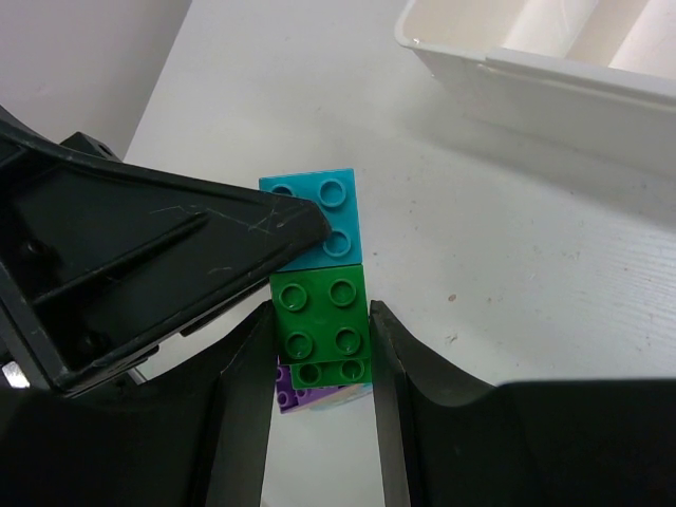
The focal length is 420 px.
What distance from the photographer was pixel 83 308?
11.8 centimetres

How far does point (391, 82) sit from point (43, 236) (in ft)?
0.99

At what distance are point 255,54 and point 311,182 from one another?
407 millimetres

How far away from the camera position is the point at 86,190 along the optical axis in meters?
0.12

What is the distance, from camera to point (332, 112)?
0.38m

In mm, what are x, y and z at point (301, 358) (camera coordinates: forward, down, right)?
(135, 33, -12)

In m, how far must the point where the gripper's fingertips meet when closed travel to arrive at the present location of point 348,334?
0.02

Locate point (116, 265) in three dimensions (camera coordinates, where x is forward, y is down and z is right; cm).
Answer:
(11.6, 0.3, -6.3)

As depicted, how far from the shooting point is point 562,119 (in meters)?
0.23

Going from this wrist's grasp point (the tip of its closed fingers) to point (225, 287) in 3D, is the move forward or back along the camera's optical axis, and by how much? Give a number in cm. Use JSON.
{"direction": "back", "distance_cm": 2.8}

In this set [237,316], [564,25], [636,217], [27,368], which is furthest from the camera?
[237,316]

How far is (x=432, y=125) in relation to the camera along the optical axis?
320 millimetres

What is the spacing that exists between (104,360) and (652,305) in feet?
0.83

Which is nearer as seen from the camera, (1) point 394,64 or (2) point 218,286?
(2) point 218,286

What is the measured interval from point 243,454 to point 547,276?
219 mm

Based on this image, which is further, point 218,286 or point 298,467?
point 298,467

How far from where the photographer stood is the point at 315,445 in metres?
0.31

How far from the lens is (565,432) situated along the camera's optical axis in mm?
31

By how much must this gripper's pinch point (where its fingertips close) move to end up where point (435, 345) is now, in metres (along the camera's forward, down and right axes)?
(0.129, 0.040, 0.069)

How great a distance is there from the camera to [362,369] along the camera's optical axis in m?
0.14

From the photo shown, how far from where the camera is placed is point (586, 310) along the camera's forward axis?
0.769ft

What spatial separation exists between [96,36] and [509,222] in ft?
2.05

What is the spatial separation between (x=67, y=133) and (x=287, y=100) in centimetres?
38.5

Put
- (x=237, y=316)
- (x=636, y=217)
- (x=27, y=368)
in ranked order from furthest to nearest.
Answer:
(x=237, y=316)
(x=636, y=217)
(x=27, y=368)

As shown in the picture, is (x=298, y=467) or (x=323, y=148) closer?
(x=298, y=467)

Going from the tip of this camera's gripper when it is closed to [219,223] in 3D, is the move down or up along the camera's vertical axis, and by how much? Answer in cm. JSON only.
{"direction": "up", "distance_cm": 2.9}

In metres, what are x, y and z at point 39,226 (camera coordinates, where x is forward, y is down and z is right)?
(0.118, -0.009, -0.086)
